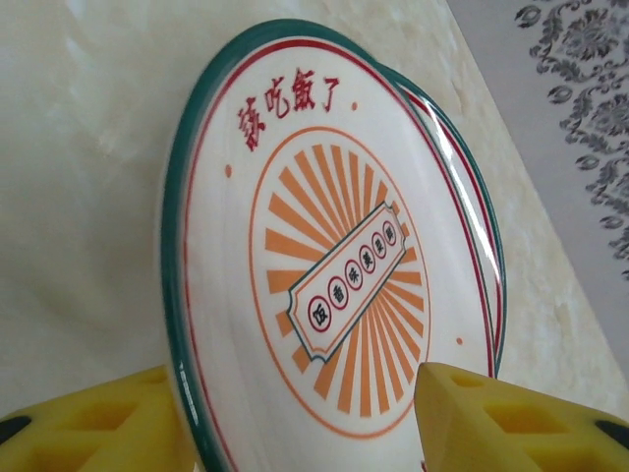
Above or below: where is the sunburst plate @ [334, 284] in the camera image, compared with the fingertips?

above

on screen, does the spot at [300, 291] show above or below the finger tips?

above

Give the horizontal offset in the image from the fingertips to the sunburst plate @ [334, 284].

0.9 centimeters to the right

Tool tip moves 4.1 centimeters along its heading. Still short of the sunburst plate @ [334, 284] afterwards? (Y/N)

Y

